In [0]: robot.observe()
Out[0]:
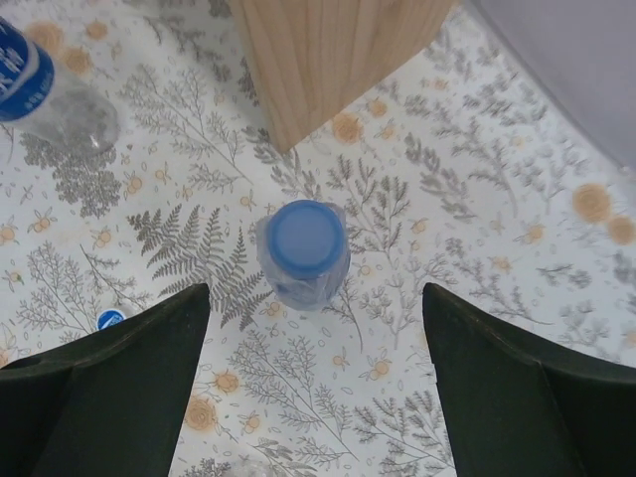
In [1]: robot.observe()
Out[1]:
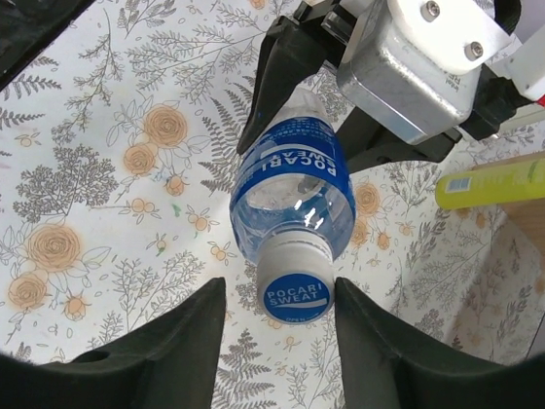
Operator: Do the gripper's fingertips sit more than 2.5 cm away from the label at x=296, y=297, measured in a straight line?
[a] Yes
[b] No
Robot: [b] No
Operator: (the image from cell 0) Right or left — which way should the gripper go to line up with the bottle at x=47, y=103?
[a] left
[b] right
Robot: [a] left
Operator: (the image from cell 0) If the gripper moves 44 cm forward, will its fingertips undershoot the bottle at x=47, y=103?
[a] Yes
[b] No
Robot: [b] No
